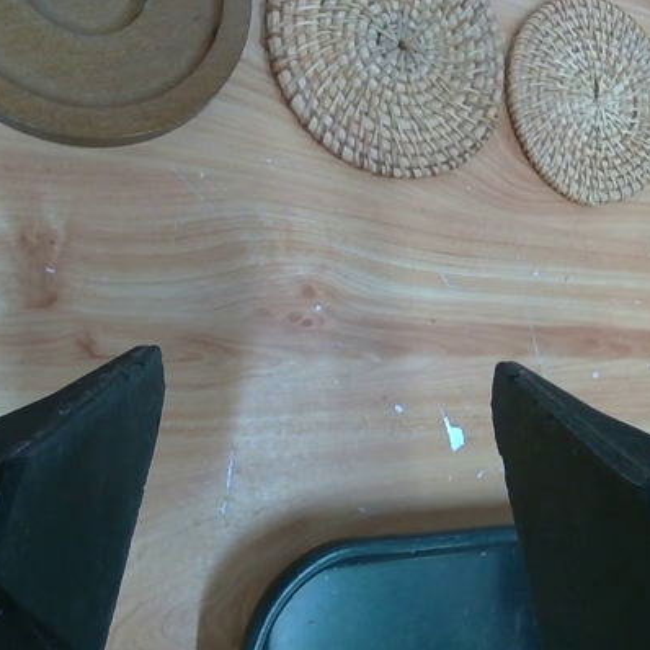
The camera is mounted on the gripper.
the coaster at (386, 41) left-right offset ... 2.0 cm right
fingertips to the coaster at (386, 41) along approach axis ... 15.4 cm
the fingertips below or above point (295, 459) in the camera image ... above
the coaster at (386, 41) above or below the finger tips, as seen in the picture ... above
